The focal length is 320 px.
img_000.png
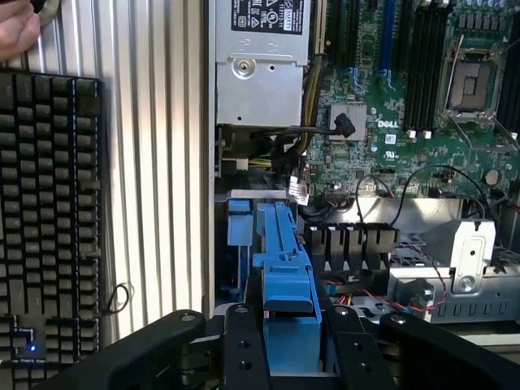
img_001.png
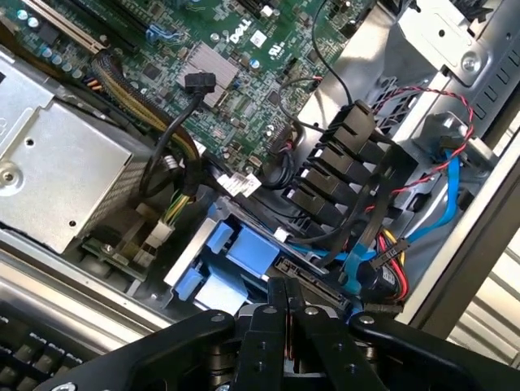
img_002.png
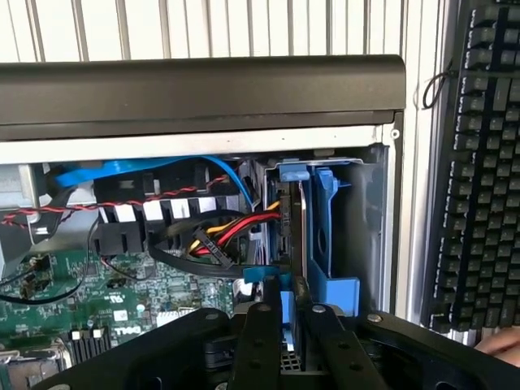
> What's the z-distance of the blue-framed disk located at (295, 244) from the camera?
7.9 inches
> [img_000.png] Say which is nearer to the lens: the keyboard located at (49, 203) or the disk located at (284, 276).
the disk
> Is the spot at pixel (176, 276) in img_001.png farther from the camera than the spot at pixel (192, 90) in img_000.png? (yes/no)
no
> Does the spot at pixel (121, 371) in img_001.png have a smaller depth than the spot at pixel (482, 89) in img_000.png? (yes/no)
yes
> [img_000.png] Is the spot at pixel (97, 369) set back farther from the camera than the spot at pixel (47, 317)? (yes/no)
no
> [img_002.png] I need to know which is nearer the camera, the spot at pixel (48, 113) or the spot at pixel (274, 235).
the spot at pixel (48, 113)
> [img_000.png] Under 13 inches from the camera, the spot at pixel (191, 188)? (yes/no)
no
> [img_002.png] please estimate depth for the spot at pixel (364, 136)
6.8 inches
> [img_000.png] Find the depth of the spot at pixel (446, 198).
17.4 inches
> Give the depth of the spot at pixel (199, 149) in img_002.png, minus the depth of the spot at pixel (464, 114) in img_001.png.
-4.2 inches
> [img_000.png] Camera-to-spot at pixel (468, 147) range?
16.3 inches
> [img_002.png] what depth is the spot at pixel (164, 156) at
6.5 inches
